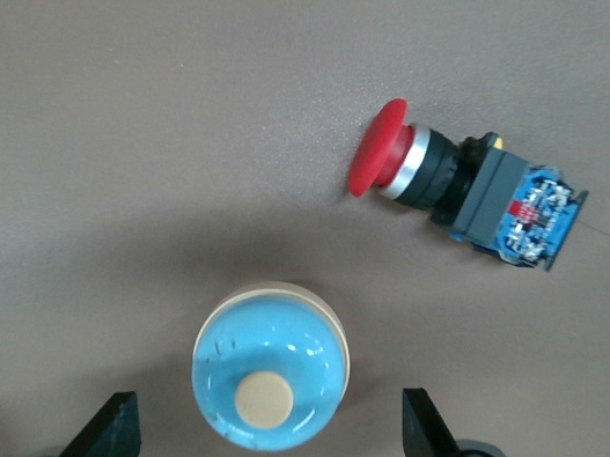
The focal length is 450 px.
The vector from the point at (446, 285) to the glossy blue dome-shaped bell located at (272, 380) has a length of 8.3 cm.
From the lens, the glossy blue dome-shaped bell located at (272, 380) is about 15.2 cm away.
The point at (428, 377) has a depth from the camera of 19.0 cm.
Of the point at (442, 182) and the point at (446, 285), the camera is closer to the point at (442, 182).
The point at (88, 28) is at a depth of 17.8 cm.
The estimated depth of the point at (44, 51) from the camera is 17.8 cm.
